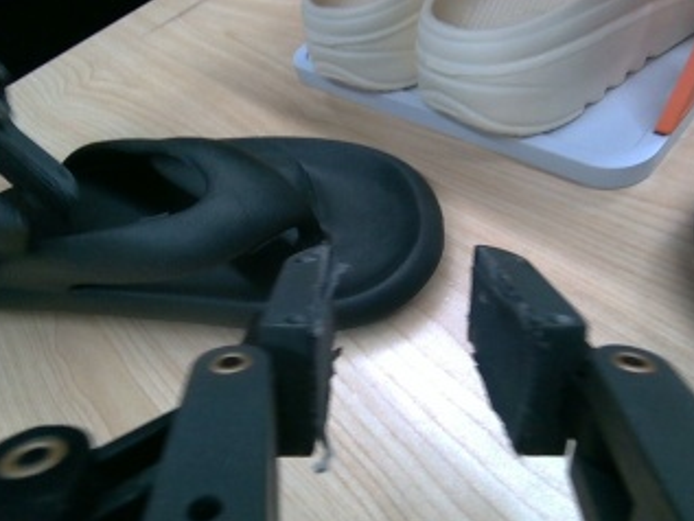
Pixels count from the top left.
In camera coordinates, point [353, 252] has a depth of 20.7 centimetres.
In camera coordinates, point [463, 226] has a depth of 21.9 centimetres.
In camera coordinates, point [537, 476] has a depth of 14.9 centimetres.
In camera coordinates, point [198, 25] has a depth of 43.9 centimetres.
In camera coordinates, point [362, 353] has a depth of 19.2 centimetres.
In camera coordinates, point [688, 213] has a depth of 19.2 centimetres.
